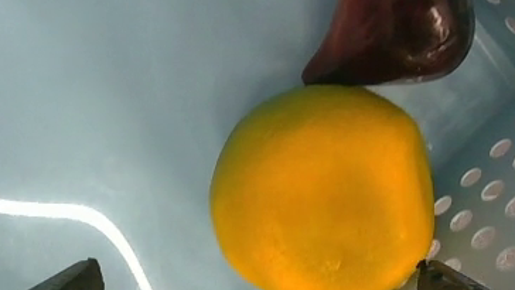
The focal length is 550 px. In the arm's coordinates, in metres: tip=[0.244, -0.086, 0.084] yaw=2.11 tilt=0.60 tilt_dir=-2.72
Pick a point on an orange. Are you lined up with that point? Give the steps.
Orange: pixel (323, 210)
Going straight down, the gripper lands at: (252, 240)
Error right in the image ≈ 0.021 m
Error up in the image ≈ 0.010 m
Image right, in the arm's axes = (cos(yaw), sin(yaw)) = (cos(2.11), sin(2.11)) = (-0.513, 0.858)
Image up, in the arm's axes = (-sin(yaw), cos(yaw)) = (-0.858, -0.513)
Move = error right * image right + error up * image up = 0.021 * (-0.513, 0.858) + 0.010 * (-0.858, -0.513) = (-0.019, 0.013) m
Goal = tip + move = (0.244, -0.086) + (-0.019, 0.013) = (0.225, -0.073) m
Distance to move = sqrt((-0.019)^2 + 0.013^2) = 0.023 m
Lined up (within 0.02 m)? 0.023 >= 0.02, so no
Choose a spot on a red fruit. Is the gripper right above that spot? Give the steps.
Red fruit: pixel (403, 19)
Going straight down, the gripper lands at: (252, 240)
Error right in the image ≈ 0.046 m
Error up in the image ≈ 0.065 m
Image right, in the arm's axes = (cos(yaw), sin(yaw)) = (cos(2.11), sin(2.11)) = (-0.513, 0.858)
Image up, in the arm's axes = (-sin(yaw), cos(yaw)) = (-0.858, -0.513)
Move = error right * image right + error up * image up = 0.046 * (-0.513, 0.858) + 0.065 * (-0.858, -0.513) = (-0.079, 0.006) m
Goal = tip + move = (0.244, -0.086) + (-0.079, 0.006) = (0.165, -0.080) m
Distance to move = sqrt((-0.079)^2 + 0.006^2) = 0.079 m
Lined up (within 0.02 m)? 0.079 >= 0.02, so no
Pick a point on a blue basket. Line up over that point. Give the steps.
Blue basket: pixel (45, 44)
Going straight down, the gripper lands at: (252, 240)
Error right in the image ≈ -0.071 m
Error up in the image ≈ 0.057 m
Image right, in the arm's axes = (cos(yaw), sin(yaw)) = (cos(2.11), sin(2.11)) = (-0.513, 0.858)
Image up, in the arm's axes = (-sin(yaw), cos(yaw)) = (-0.858, -0.513)
Move = error right * image right + error up * image up = -0.071 * (-0.513, 0.858) + 0.057 * (-0.858, -0.513) = (-0.012, -0.090) m
Goal = tip + move = (0.244, -0.086) + (-0.012, -0.090) = (0.232, -0.176) m
Distance to move = sqrt((-0.012)^2 + (-0.090)^2) = 0.091 m
Already lined up (within 0.02 m)? 0.091 >= 0.02, so no
